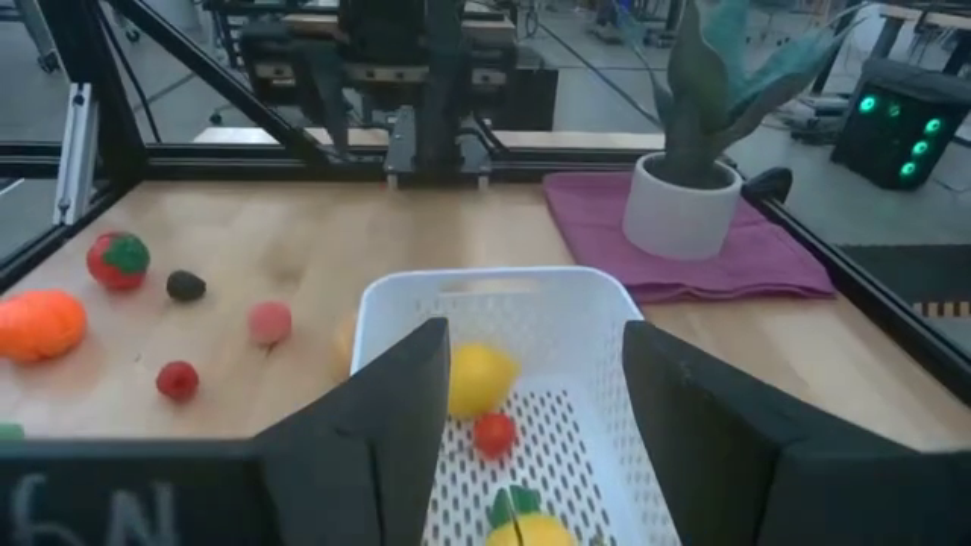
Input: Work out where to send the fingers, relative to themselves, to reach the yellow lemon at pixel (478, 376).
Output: Along the gripper's own axes, the yellow lemon at pixel (478, 376) is offset from the fingertips by 14 millimeters left, 106 millimeters down and 155 millimeters forward.
